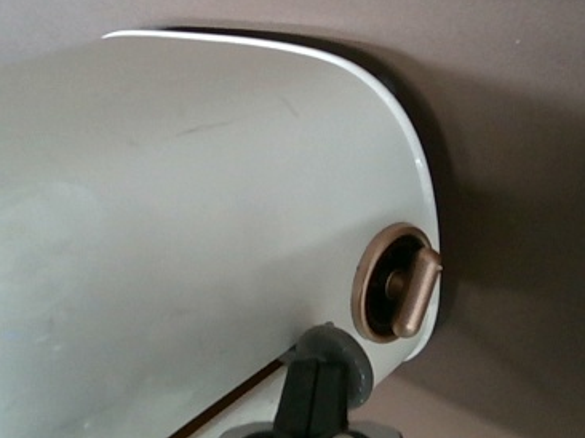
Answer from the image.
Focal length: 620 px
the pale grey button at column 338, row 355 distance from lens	160 mm
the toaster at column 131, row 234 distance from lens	149 mm
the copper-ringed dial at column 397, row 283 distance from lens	199 mm
